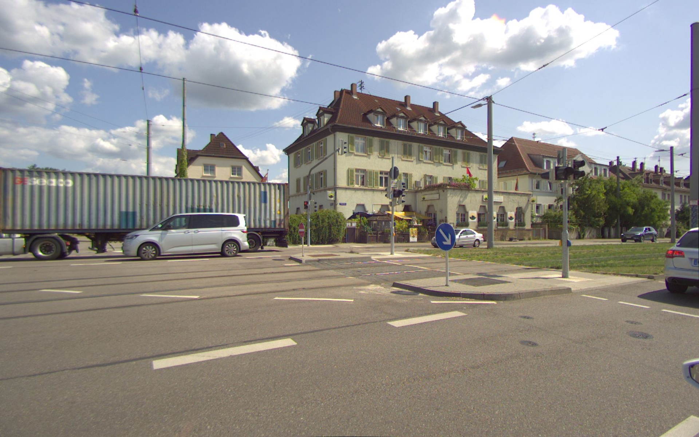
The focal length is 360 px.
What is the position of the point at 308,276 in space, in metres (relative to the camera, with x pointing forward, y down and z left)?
(9.68, 1.44, 1.18)

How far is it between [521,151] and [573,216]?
10943mm

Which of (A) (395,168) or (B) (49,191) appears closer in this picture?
(B) (49,191)

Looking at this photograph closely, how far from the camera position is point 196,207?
18.0m

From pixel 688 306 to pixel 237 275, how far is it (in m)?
9.89

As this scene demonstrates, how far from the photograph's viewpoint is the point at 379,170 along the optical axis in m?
36.0

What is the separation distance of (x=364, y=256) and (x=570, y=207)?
42.0 metres

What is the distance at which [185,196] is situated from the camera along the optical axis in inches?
696

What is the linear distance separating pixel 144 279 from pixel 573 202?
165 ft

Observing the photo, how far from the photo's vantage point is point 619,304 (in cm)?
658

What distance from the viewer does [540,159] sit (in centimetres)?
4926

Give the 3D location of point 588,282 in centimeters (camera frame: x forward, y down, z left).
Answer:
(881, 145, -580)

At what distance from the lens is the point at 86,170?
15813 mm

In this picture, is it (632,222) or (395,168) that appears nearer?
(395,168)

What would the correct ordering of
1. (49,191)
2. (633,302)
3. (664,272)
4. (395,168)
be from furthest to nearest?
(395,168) → (49,191) → (664,272) → (633,302)

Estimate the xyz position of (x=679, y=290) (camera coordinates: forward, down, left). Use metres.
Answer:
(8.18, 1.51, -7.46)

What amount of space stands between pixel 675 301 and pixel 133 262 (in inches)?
593

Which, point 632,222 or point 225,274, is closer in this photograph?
point 225,274

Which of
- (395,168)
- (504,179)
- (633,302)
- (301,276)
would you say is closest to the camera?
(633,302)

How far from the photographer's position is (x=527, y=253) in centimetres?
1750

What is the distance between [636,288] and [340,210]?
2232 cm

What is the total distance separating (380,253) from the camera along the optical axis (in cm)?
1623

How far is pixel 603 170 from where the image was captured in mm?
57553
